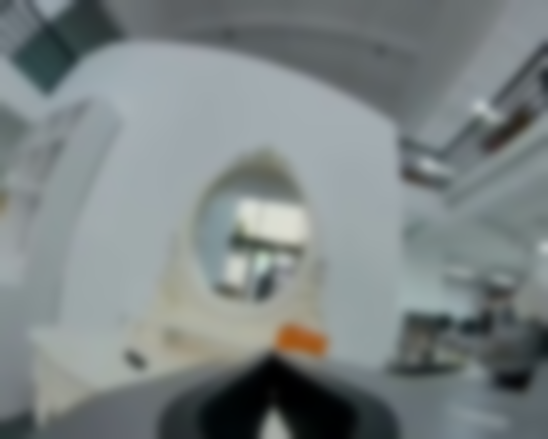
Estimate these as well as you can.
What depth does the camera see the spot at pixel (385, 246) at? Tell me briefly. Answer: Maybe 0.750 m.
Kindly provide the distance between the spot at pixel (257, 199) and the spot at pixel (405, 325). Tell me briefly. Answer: Around 3.999 m, point to point.
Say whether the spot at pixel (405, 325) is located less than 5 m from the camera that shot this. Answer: yes
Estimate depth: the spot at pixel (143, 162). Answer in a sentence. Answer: It's about 0.960 m away.
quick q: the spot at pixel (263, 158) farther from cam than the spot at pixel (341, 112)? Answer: no
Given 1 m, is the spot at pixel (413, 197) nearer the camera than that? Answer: no
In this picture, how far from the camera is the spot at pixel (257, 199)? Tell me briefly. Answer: Maybe 0.843 m.
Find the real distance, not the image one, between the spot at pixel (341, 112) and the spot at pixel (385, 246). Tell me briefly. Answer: Roughly 0.754 m in a straight line.
